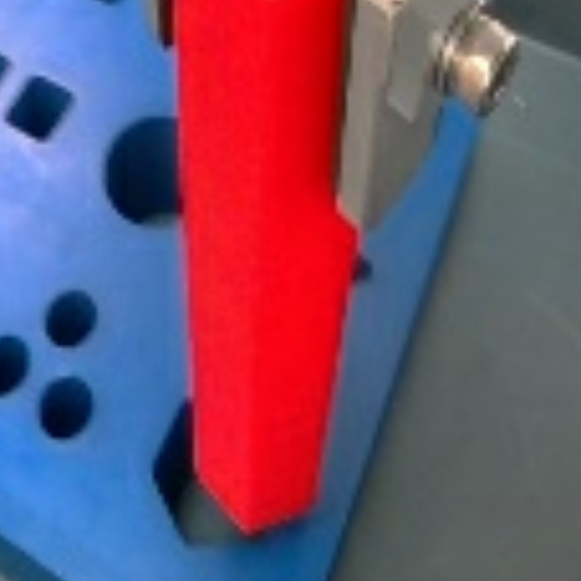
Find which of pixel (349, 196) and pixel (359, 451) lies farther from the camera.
pixel (359, 451)

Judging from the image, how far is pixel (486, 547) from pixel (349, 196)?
205 mm

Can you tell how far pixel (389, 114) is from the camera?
123 mm

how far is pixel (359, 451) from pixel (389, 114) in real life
157 mm

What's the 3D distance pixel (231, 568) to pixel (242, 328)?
102 mm

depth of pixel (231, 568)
248 mm

